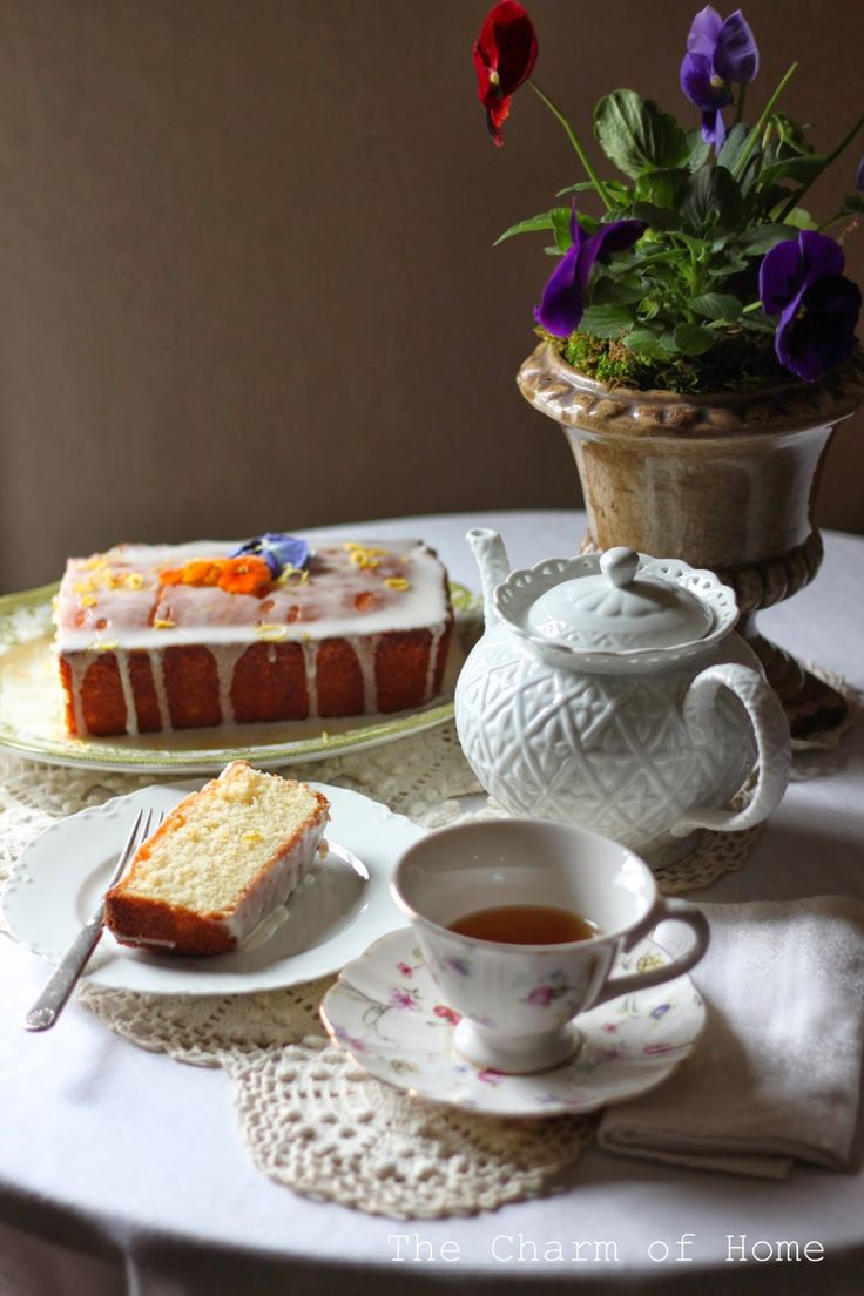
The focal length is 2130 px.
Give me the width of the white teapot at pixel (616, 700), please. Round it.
17 cm
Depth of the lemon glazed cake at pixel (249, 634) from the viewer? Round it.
112 cm
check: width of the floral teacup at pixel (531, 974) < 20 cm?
Yes
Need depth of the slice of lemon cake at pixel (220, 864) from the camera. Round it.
91 cm
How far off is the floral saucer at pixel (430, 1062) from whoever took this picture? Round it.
81 cm
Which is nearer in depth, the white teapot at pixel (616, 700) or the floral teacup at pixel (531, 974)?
The floral teacup
